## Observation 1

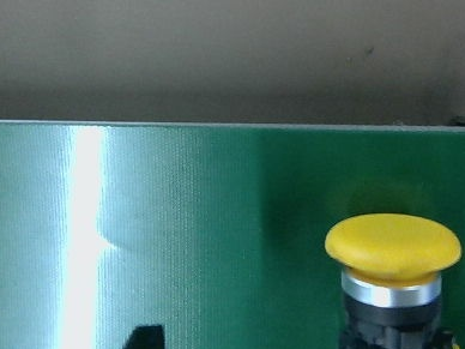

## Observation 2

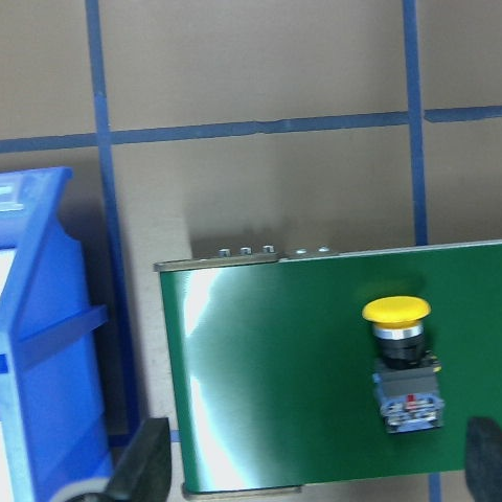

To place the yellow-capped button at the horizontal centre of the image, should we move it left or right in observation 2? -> Left
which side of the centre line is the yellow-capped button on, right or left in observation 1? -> Right
